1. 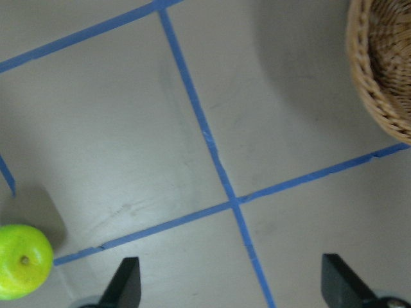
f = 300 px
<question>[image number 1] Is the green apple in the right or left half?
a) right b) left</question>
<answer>b) left</answer>
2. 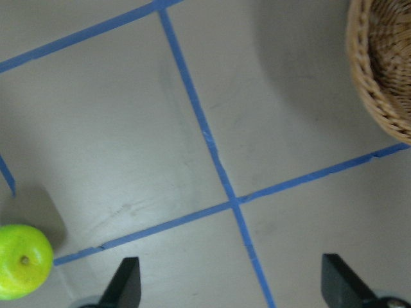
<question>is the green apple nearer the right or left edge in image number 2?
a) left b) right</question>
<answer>a) left</answer>
